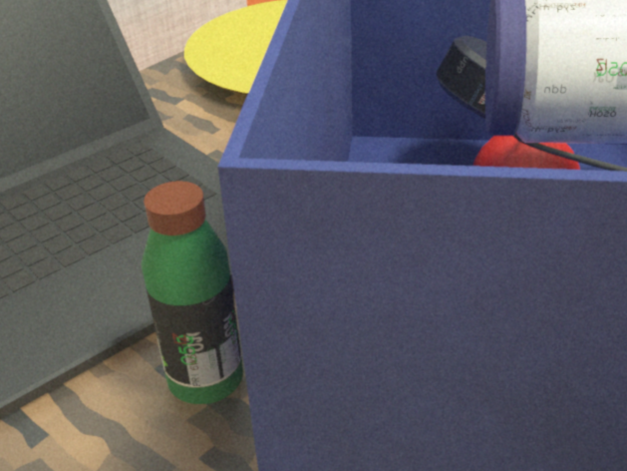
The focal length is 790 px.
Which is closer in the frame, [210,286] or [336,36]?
[210,286]

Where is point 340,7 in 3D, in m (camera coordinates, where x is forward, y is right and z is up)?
(0.552, 0.019, 0.159)

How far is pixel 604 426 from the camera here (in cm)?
30.9

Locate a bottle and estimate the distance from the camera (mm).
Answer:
(190, 295), 415 mm

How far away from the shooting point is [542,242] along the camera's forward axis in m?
0.260

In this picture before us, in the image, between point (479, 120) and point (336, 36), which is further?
point (479, 120)

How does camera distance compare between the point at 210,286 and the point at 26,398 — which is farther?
the point at 26,398

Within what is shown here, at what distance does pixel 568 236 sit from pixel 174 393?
0.284 meters

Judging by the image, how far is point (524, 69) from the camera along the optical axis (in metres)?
0.393

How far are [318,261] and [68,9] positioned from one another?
489mm

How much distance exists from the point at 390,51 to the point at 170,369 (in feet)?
1.083

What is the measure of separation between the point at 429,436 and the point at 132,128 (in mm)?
459

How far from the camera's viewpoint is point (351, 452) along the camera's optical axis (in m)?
0.339

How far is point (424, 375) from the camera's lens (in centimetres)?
30.5

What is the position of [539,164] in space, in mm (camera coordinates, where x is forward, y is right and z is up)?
(518, 148, 46)

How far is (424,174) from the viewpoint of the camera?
250 millimetres

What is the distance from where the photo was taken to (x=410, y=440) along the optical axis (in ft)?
1.081

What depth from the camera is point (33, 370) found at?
476 millimetres
